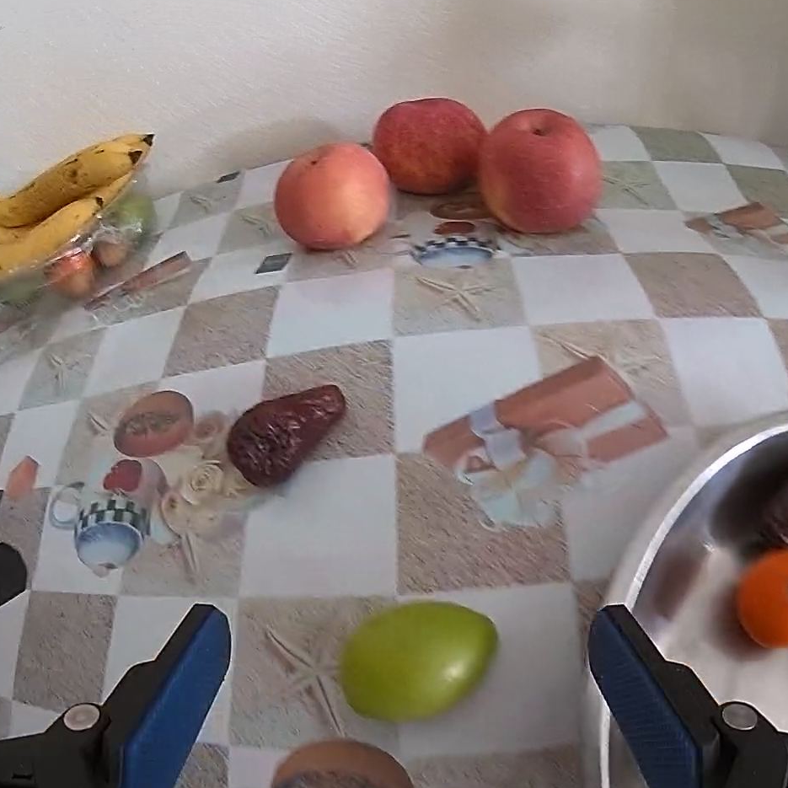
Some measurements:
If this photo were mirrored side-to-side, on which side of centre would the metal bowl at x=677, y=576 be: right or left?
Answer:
Left
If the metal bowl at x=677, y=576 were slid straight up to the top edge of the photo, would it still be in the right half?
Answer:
Yes
